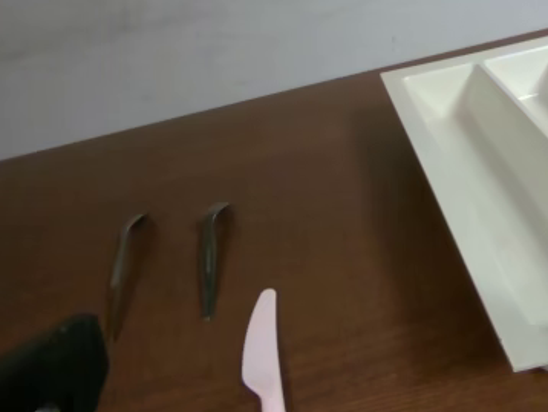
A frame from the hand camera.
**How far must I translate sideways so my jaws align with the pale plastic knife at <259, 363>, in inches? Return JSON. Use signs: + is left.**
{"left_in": 1.9}

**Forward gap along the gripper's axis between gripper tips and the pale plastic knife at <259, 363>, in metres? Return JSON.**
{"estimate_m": 0.138}

